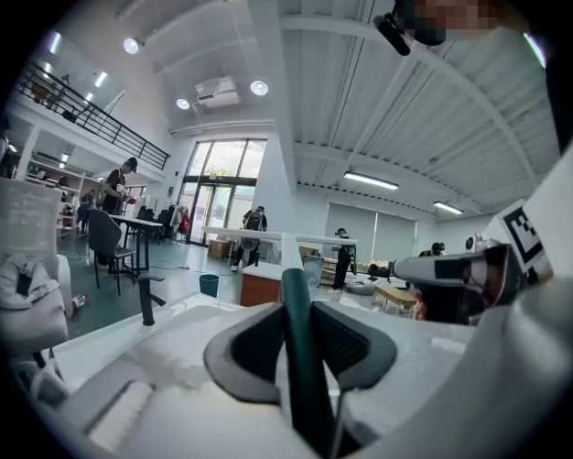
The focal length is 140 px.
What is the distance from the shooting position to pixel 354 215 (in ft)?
12.948

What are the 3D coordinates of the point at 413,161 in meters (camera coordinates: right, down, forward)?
(2.193, -1.206, 1.726)

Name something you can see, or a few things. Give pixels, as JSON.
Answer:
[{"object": "blade", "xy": [270, 236]}]

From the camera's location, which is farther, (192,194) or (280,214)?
(192,194)

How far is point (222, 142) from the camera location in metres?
4.825

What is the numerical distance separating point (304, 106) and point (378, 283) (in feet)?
13.127

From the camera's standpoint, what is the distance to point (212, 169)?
4744 mm

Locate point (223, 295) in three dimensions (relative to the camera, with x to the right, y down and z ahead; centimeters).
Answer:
(-80.7, 83.7, 158.5)

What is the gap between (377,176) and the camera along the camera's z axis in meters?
2.544

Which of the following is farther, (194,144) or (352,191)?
(194,144)

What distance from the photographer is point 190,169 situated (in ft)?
15.999

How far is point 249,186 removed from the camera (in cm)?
449.9

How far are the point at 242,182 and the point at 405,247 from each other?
237.91 inches

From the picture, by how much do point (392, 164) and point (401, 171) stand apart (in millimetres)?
230

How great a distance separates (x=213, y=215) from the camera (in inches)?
179.95

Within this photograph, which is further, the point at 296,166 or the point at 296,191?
the point at 296,191

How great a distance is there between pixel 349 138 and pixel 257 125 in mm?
4052

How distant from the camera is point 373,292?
9.672ft
